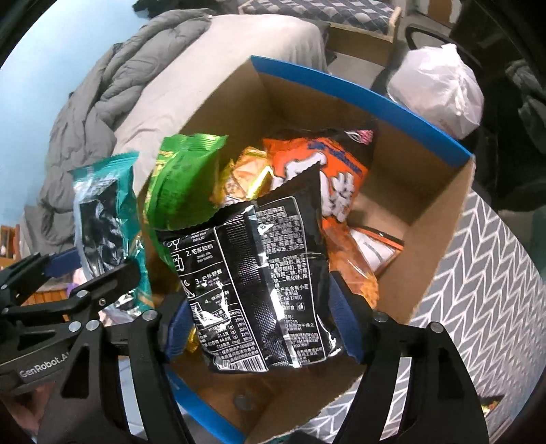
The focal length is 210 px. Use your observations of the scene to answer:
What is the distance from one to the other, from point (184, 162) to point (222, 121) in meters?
0.093

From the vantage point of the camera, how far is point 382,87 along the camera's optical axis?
1.448 ft

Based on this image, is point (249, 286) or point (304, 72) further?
point (304, 72)

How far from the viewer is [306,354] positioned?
0.312 feet

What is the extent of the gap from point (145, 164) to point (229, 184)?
2.267 feet

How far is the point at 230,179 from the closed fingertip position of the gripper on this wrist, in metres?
0.105

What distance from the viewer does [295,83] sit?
0.169 m

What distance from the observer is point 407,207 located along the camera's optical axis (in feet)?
0.633

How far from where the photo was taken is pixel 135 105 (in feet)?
2.781

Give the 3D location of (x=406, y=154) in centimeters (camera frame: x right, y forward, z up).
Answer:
(12.7, 14.9, 5.9)

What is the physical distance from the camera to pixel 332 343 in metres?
0.093

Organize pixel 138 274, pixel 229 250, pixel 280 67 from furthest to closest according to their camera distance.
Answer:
pixel 280 67 > pixel 138 274 > pixel 229 250

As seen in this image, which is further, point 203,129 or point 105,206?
point 203,129

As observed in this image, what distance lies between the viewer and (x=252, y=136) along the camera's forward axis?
25.0 cm

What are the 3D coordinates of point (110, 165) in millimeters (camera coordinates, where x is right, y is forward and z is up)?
(-94, 101, 34)

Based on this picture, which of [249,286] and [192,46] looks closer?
[249,286]

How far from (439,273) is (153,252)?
334mm

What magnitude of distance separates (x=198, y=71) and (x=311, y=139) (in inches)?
36.10

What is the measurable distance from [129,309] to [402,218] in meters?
0.267

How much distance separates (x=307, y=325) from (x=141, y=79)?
1.290 meters

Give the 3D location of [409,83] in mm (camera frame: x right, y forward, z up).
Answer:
(333, 315, 315)

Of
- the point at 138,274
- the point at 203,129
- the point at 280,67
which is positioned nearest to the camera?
the point at 138,274

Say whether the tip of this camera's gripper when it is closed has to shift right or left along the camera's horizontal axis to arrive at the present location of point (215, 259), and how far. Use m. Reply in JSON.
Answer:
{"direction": "left", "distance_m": 0.023}

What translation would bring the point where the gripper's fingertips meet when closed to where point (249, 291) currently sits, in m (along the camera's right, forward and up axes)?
(-0.008, -0.035, 0.003)

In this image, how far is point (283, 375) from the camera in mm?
196

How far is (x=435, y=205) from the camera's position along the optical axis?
137 mm

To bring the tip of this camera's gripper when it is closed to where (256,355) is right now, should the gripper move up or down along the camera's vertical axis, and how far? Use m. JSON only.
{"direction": "down", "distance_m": 0.035}
